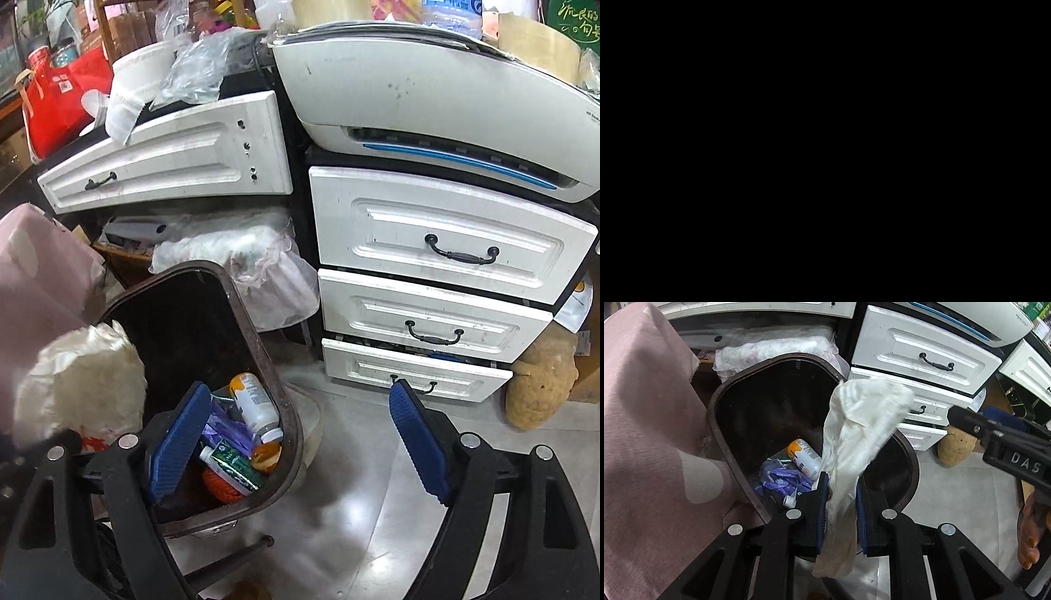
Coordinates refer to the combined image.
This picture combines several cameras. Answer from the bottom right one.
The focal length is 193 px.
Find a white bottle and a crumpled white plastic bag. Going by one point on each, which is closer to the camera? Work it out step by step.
White bottle: at (803, 458), depth ≈ 47.7 cm
Crumpled white plastic bag: at (861, 428), depth ≈ 10.8 cm
Depths: 10.8 < 47.7
Closer: crumpled white plastic bag
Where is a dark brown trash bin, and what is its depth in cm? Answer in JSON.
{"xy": [716, 403], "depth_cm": 23.4}
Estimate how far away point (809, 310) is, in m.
0.342
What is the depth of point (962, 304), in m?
0.270
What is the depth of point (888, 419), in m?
0.106
